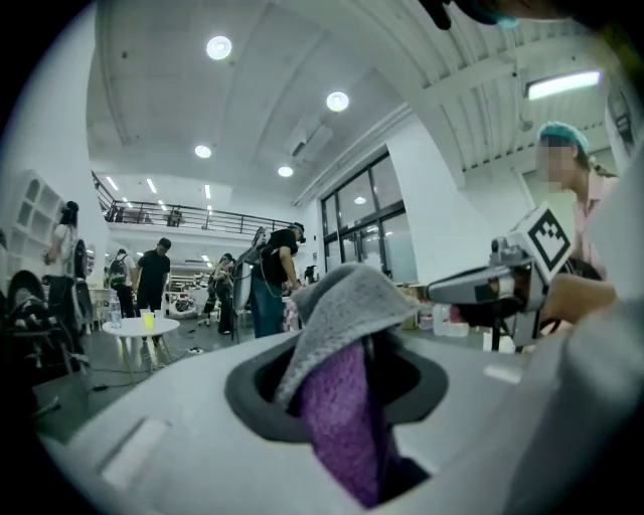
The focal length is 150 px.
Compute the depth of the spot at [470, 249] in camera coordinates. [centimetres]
213.9 centimetres
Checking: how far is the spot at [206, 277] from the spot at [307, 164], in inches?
219.4 inches
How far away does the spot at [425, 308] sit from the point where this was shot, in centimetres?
226.0 centimetres
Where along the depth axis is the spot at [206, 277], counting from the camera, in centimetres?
423.7 centimetres
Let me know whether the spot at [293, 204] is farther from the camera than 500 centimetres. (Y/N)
Y
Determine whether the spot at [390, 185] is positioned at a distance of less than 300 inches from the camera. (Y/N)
Y
